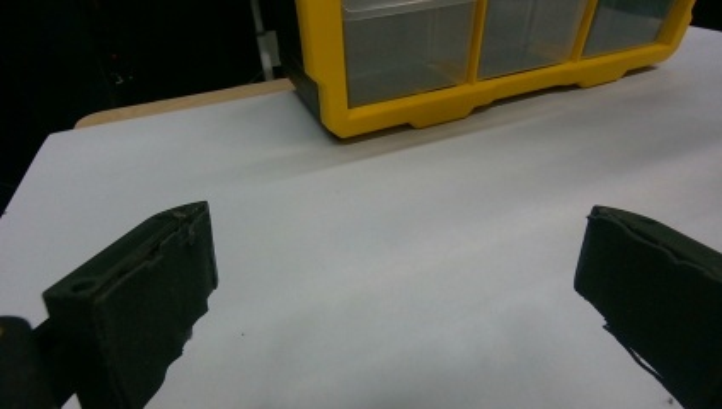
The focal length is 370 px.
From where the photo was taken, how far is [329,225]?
0.730 feet

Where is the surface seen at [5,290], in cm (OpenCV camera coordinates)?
(-18.7, 4.5, 19.4)

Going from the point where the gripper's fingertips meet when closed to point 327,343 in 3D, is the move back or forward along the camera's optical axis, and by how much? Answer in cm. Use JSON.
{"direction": "forward", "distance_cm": 4.9}

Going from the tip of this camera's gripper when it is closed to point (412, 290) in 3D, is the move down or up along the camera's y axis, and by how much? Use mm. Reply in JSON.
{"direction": "down", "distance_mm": 35}

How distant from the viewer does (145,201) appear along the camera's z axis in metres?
0.250

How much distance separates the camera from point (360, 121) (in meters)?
0.286

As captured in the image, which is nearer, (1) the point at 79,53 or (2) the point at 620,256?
(2) the point at 620,256

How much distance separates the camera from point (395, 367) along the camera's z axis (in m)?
0.152

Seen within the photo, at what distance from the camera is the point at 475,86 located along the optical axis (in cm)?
31.8

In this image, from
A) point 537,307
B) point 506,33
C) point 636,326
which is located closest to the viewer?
point 636,326

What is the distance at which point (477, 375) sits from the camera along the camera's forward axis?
0.148 metres

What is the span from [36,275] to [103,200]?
0.220 ft

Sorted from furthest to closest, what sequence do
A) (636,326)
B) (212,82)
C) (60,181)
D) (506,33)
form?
(212,82)
(506,33)
(60,181)
(636,326)

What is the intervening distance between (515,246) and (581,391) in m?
0.079

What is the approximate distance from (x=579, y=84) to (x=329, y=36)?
0.877ft

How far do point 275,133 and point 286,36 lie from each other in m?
0.082

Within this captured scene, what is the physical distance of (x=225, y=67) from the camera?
5.057 feet

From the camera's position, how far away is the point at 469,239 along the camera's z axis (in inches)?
8.21

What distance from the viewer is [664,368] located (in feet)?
0.223

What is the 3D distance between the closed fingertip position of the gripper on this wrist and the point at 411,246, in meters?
0.096

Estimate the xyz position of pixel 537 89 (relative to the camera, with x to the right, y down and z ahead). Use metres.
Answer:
(0.166, -0.109, 0.347)

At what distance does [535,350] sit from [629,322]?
0.295ft

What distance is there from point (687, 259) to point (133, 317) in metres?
0.096

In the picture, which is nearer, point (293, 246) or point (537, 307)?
point (537, 307)

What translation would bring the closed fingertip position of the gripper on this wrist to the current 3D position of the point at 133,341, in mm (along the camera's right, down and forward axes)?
(-48, 16, -51)

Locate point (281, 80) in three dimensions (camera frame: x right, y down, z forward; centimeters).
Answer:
(-9.4, -14.6, 43.5)
